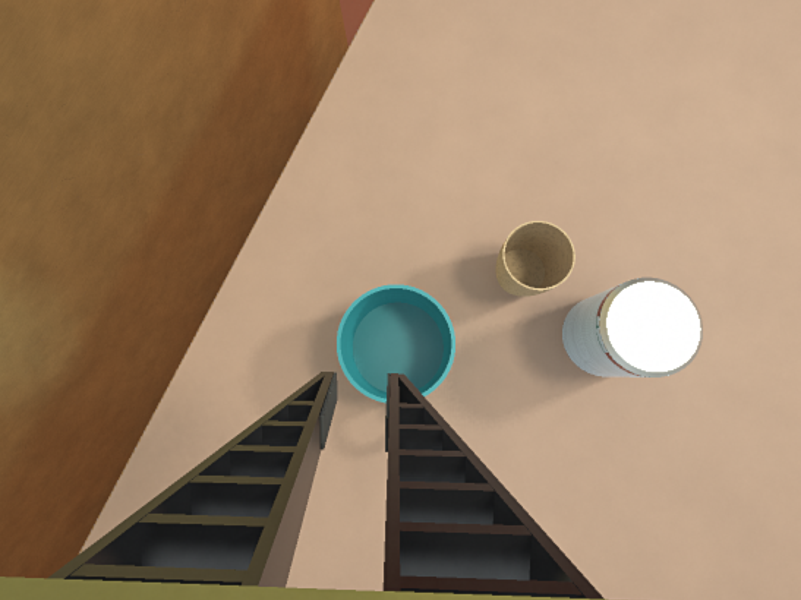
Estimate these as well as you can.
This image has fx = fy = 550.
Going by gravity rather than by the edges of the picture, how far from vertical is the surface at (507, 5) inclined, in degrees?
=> 90°
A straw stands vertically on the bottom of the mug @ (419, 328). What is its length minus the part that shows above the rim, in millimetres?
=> 75 millimeters
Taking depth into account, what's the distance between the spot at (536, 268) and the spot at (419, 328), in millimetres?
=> 124 millimeters
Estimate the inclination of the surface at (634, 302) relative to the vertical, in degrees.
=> 90°
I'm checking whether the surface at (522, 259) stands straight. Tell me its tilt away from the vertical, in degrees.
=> 90°
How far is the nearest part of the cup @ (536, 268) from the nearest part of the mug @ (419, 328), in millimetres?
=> 59 millimeters
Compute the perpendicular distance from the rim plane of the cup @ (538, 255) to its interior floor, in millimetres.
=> 73 millimeters
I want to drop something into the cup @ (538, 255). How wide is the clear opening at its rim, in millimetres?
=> 55 millimeters
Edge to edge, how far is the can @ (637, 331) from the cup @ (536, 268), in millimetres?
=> 29 millimeters
